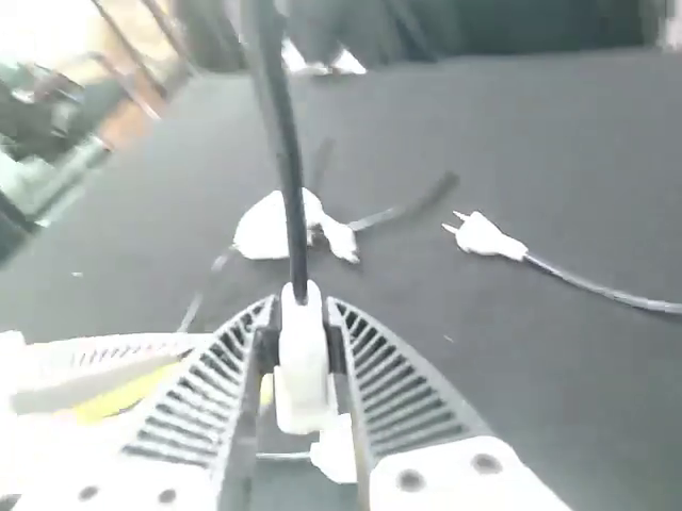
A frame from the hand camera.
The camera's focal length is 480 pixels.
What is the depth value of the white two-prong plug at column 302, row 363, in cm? 11.9 cm
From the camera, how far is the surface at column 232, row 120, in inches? 22.1 in
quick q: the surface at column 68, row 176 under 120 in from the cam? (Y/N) Y
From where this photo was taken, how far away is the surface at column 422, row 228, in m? 0.337 m
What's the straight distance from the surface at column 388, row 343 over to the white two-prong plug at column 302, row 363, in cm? 2.4 cm
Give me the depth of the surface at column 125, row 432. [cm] 8.2 cm
